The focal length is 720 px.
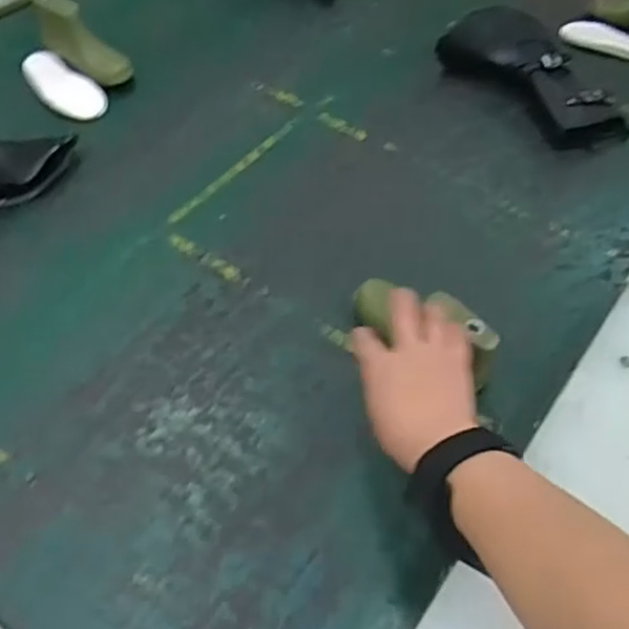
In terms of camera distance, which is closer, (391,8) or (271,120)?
(271,120)

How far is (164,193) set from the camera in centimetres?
79.5

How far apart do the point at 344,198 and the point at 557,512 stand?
0.512 m

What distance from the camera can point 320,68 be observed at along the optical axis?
0.985 m

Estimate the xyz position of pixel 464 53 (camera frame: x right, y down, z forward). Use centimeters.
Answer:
(19.1, -33.3, 92.9)

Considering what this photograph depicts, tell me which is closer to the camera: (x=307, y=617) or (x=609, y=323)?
(x=307, y=617)

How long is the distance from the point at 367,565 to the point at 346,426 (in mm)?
122

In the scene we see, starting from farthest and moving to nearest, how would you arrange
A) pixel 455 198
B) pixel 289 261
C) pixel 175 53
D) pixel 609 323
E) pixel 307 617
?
pixel 175 53
pixel 455 198
pixel 289 261
pixel 609 323
pixel 307 617

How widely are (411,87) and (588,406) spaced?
537 mm

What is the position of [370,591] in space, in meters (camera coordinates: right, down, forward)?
(0.041, 0.203, 0.527)

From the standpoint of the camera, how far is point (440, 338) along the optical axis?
1.724 feet

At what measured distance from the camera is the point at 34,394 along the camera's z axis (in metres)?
0.622

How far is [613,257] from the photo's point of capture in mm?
778

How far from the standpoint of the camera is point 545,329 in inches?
27.87

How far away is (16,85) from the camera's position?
2.897 ft

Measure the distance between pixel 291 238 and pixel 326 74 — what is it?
335 mm

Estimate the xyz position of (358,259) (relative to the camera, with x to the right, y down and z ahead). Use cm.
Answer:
(4.6, -5.7, 75.3)

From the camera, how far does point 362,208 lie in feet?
2.606

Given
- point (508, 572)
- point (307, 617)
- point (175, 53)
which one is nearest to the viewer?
point (508, 572)

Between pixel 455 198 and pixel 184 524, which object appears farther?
pixel 455 198

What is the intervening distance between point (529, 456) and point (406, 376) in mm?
140

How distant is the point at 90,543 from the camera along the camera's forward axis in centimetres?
54.6

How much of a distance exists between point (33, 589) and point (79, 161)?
0.481 m
